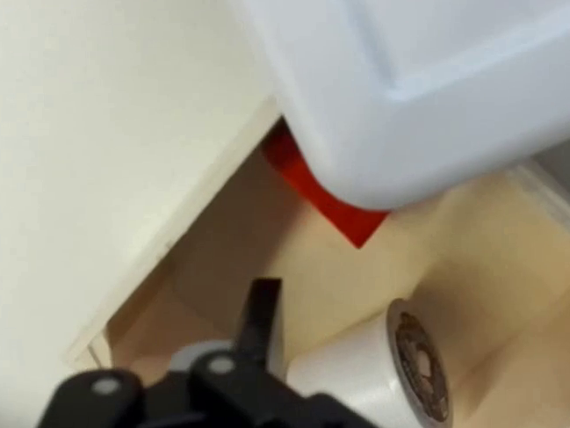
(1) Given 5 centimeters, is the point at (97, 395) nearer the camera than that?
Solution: no
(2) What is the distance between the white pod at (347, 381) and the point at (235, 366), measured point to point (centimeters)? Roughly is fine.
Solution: Approximately 10 centimeters.
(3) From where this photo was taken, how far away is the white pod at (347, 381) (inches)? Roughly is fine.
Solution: Estimated at 8 inches.
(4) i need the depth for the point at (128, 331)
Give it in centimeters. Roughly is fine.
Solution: Roughly 21 centimeters from the viewpoint.
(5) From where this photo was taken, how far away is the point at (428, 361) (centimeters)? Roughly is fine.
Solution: The point at (428, 361) sits about 23 centimeters away.
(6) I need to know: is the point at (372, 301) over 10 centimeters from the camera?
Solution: yes
